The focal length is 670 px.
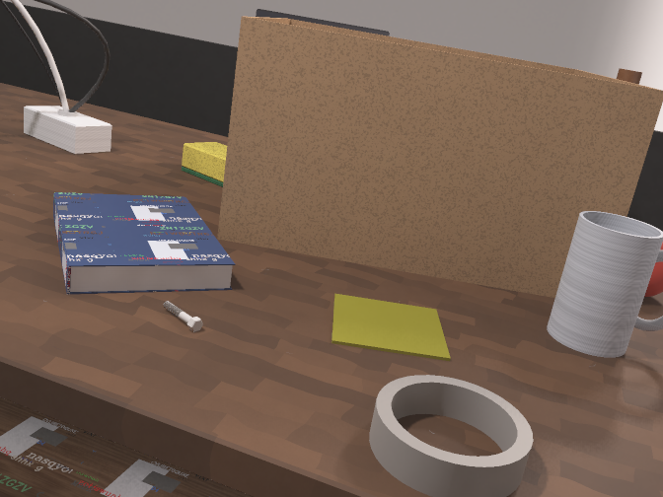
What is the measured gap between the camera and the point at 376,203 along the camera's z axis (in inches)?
26.51

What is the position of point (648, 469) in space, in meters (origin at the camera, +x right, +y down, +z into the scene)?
(0.201, 0.140, 0.421)

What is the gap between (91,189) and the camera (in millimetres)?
788

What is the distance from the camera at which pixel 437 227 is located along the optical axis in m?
0.676

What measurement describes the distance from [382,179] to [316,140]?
7.5cm

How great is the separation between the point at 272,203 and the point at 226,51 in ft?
2.502

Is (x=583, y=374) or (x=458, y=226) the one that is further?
(x=458, y=226)

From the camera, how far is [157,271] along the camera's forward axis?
55.2cm

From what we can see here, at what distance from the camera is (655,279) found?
69.9cm

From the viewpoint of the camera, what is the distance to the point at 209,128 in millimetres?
1402

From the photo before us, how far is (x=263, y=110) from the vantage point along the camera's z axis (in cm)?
65.3

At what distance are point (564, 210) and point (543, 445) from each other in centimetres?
29.9

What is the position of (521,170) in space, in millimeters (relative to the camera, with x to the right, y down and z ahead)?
(185, -76, 652)

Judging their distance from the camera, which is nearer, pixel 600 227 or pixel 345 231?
pixel 600 227

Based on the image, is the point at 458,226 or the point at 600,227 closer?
the point at 600,227

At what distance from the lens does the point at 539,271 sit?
2.241 feet

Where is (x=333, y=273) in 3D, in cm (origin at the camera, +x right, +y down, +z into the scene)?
(0.2, 2.4, 65.8)

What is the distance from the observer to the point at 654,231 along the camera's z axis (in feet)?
1.881

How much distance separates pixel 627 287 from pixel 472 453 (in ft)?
0.760

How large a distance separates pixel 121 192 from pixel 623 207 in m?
0.550

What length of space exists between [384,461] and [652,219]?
3.083ft
